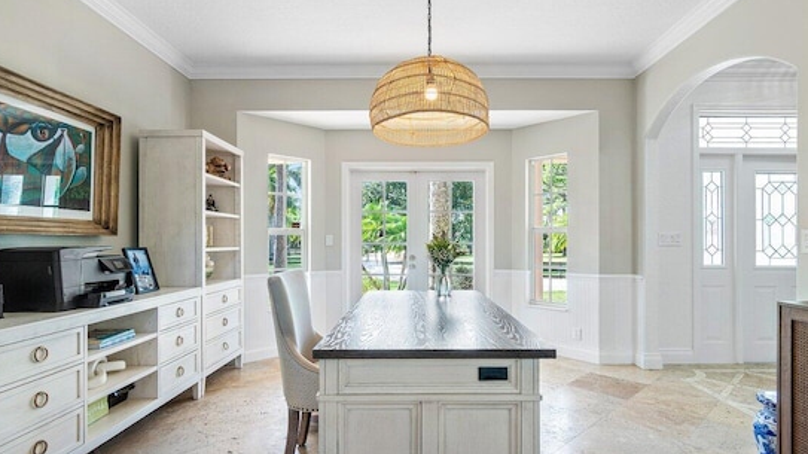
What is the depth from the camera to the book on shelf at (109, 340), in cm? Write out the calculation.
Edge pixels: (88, 340), (135, 337)
Physical span across the view: about 26.0 cm
Apparent span = sqrt((135 - 88)^2 + (340 - 337)^2) = 47 px
Focal length: about 420 px
Distance from the camera = focal length * physical span / apparent span = 420 * 26.0 / 47 = 232.3 cm
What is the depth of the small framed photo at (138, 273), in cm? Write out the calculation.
Edge pixels: (133, 247), (148, 293)
Physical span across the view: about 32.1 cm
Apparent span = sqrt((148 - 133)^2 + (293 - 247)^2) = 48 px
Distance from the camera = focal length * physical span / apparent span = 420 * 32.1 / 48 = 280.9 cm
